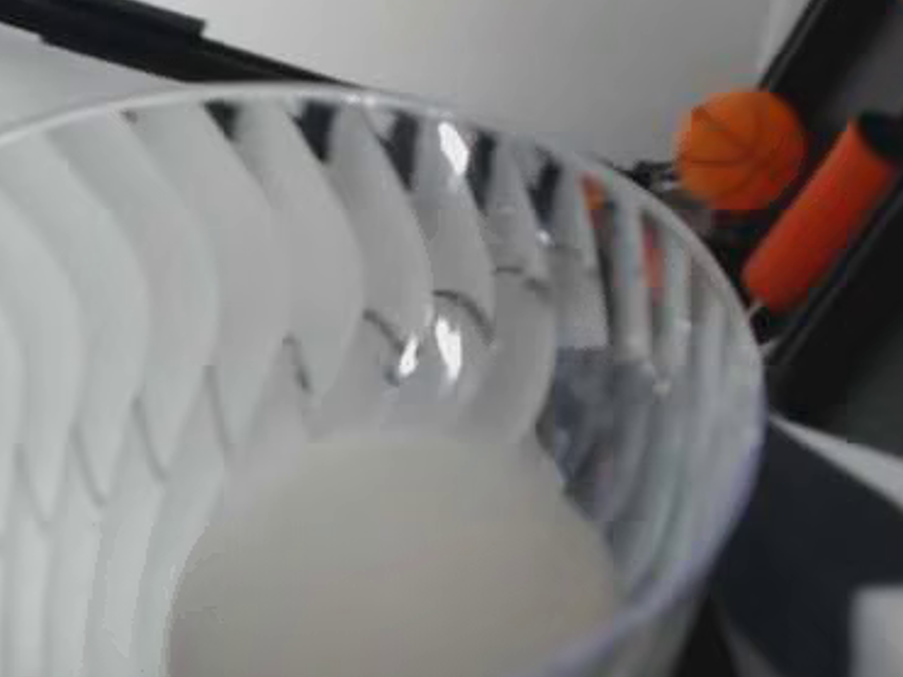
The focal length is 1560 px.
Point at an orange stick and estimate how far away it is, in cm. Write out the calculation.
Position in the image: (821, 208)
Edges: (795, 202), (849, 243)
Size in pixels = √((849 - 795)² + (243 - 202)²) = 68 px
Physical size ≈ 3.2 cm
Depth = focal length × physical size / size in pixels = 1560 × 3.2 / 68 = 73.4 cm
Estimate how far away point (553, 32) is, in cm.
87.9
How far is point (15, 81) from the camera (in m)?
0.822
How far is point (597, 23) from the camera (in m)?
0.879
